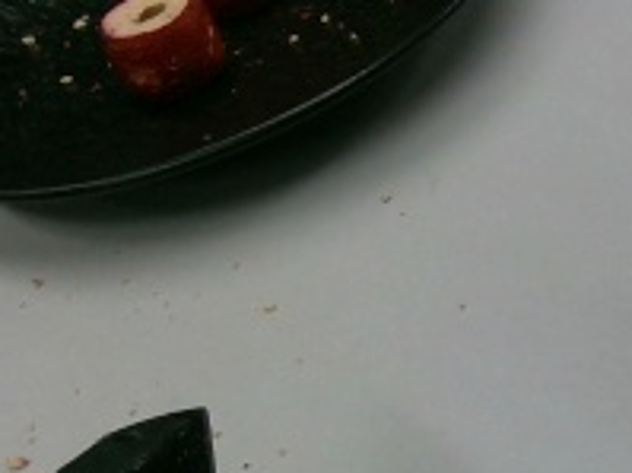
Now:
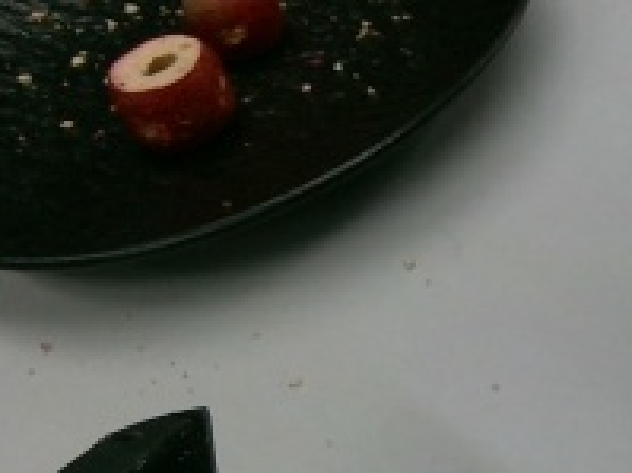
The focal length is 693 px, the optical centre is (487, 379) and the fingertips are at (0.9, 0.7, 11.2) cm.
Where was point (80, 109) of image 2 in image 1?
[79, 66]
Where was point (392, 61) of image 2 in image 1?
[376, 11]
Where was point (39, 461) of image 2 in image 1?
[26, 387]
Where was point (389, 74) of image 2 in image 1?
[372, 21]
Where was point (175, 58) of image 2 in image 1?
[165, 6]
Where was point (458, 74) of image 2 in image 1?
[435, 12]
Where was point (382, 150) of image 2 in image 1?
[358, 81]
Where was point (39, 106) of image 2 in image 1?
[41, 65]
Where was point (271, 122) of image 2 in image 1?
[258, 70]
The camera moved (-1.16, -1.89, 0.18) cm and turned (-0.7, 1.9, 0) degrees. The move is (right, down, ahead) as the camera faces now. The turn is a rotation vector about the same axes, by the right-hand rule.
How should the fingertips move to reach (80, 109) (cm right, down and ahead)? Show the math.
Same point in image 1: (79, 66)
Lens distortion: small
Without the rotation = (79, 66) rotated by (0.7, -1.9, 0) degrees = (45, 49)
Parallax in y = 49 − 109 = -60 px
Pixels from centre = 49 − 379 = -330 px
Depth = (focal length × move down − pixels from centre × move ahead) / parallax = (693 × (-1.89) − (-330) × 0.18) / (-60) = (-1309.77 − (-59.4)) / (-60) = -1250.37 / (-60) = 20.8 cm
Right of the camera = (x − centre x) × depth / focal length = (80 − 487) × 20.8 / 693 = -12.2 cm
Down from the camera = (y − centre y) × depth / focal length = (109 − 379) × 20.8 / 693 = -8.1 cm
From the fingertips = (right, down, depth) − fingertips = (-12.2, -8.1, 20.8) − (0.9, 0.7, 11.2) = (-13.1, -8.8, 9.6) cm
Between the fingers? no
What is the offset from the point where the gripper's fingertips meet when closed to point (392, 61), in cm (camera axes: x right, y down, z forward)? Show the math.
Same point in image 1: (376, 11)
Lens distortion: small
Without the rotation = (376, 11) rotated by (0.7, -1.9, 0) degrees = (351, -2)
Parallax in y = -2 − 61 = -63 px
Pixels from centre = -2 − 379 = -381 px
Depth = (focal length × move down − pixels from centre × move ahead) / parallax = (693 × (-1.89) − (-381) × 0.18) / (-63) = (-1309.77 − (-68.58)) / (-63) = -1241.19 / (-63) = 19.7 cm
Right of the camera = (x − centre x) × depth / focal length = (392 − 487) × 19.7 / 693 = -2.7 cm
Down from the camera = (y − centre y) × depth / focal length = (61 − 379) × 19.7 / 693 = -9.0 cm
From the fingertips = (right, down, depth) − fingertips = (-2.7, -9.0, 19.7) − (0.9, 0.7, 11.2) = (-3.6, -9.7, 8.5) cm
Between the fingers? no
